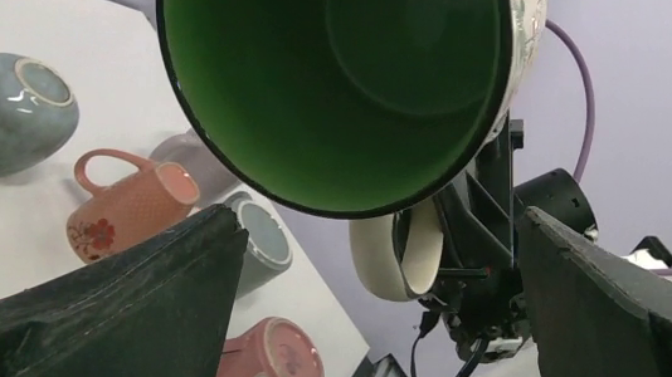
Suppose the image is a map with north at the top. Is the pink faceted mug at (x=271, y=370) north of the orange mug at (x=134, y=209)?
no
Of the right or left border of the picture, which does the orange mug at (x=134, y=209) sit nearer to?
left
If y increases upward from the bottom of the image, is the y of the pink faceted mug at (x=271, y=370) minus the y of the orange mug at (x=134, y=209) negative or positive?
negative
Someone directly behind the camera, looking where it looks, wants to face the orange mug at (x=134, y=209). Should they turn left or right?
left
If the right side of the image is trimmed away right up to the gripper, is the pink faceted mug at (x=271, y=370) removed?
no
